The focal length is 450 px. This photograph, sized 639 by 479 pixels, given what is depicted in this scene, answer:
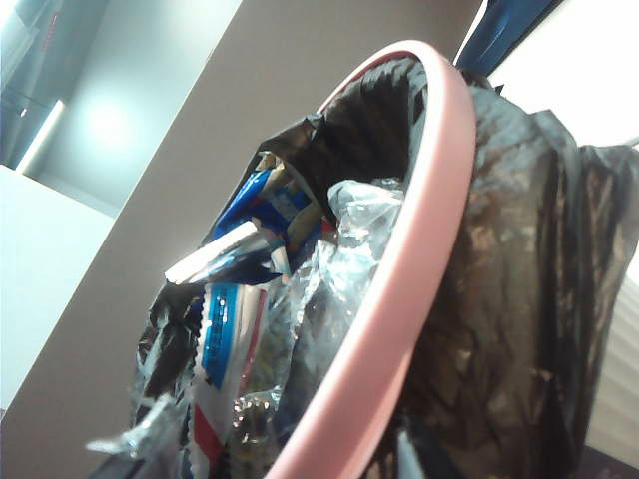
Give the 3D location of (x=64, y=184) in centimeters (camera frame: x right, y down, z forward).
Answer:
(-313.2, -67.3, 541.7)

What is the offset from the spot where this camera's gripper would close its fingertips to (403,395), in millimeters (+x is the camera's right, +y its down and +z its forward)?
(26, -3, 8)

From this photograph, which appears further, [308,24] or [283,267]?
[308,24]

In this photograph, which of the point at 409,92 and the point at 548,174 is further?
the point at 409,92

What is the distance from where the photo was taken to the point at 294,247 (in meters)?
0.296

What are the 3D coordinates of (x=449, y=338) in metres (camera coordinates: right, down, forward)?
(0.028, 0.023, 0.105)

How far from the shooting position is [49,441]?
1.804 ft

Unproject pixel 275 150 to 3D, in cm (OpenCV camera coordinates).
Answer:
(-3.3, -5.6, 28.1)

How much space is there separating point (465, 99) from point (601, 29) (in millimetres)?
497

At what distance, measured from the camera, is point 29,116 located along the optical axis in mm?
5226

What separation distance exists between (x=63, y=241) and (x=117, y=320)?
1.671 m

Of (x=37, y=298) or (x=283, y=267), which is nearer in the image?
(x=283, y=267)

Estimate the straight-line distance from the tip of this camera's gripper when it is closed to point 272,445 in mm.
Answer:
79

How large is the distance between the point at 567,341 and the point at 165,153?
0.560 metres

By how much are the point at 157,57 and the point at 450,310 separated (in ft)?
19.437

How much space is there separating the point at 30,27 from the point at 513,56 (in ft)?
17.680

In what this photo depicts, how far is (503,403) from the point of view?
0.102 meters

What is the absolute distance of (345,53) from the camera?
0.676 metres

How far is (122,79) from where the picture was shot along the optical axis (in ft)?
17.137

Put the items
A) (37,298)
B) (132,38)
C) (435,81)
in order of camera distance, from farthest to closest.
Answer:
(132,38) → (37,298) → (435,81)

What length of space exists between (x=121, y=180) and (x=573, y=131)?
5.878 metres

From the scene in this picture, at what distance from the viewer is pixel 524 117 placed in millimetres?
128

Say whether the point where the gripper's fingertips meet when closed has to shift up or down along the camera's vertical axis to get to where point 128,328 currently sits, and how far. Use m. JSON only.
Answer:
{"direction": "down", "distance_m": 0.074}

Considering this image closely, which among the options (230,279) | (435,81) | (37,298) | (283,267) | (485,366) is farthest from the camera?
(37,298)

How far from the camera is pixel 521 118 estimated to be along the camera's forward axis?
0.128 meters

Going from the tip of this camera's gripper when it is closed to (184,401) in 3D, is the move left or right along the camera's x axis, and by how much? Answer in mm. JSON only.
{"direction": "left", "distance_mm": 50}

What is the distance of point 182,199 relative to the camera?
59.3 centimetres
